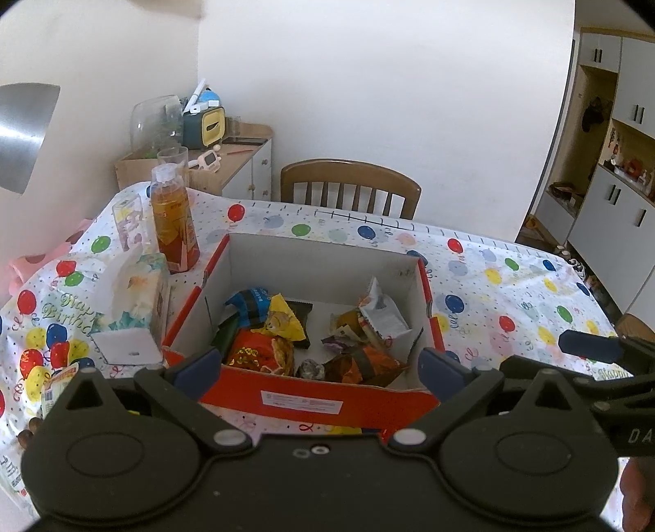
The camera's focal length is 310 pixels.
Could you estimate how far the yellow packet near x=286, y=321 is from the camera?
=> 0.350 m
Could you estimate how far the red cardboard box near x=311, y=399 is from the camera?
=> 0.273 m
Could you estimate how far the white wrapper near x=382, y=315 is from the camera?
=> 0.400 m
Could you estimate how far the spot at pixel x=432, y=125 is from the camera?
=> 1.075 m
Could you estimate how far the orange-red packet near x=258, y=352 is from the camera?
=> 0.319 m
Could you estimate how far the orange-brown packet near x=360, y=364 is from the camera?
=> 0.314 m
